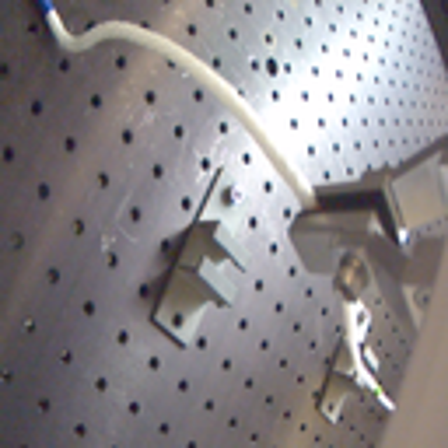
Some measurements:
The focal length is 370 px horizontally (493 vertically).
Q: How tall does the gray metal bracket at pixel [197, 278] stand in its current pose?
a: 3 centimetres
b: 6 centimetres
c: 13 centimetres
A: a
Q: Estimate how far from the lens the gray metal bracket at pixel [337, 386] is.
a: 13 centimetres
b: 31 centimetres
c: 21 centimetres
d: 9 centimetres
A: b
